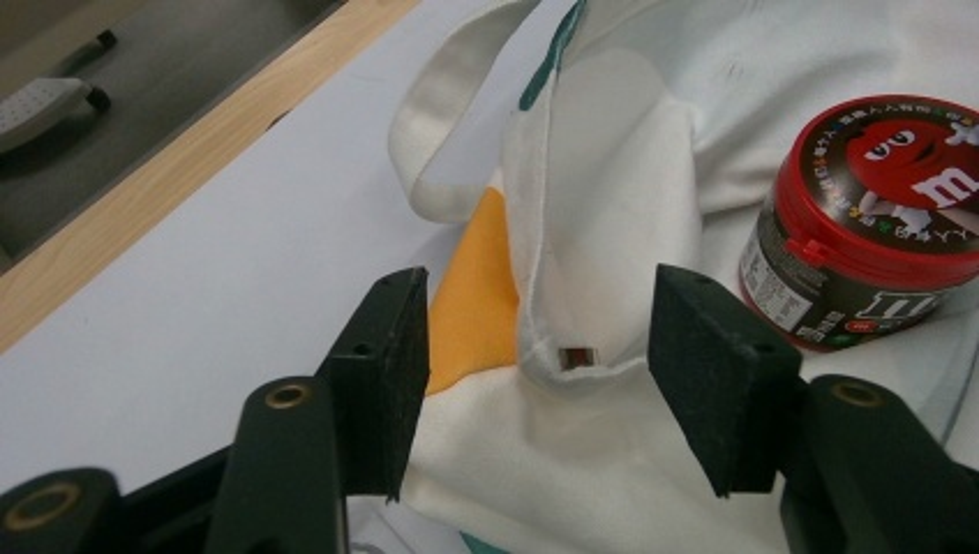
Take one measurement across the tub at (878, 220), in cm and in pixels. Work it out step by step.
Actual size: about 8.3 cm
Opposite edges: (858, 100), (858, 342)
Apparent size = 342 - 100 = 242 px
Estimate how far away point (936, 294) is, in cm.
14.9
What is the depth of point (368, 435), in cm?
7.4
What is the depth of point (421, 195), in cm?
22.1
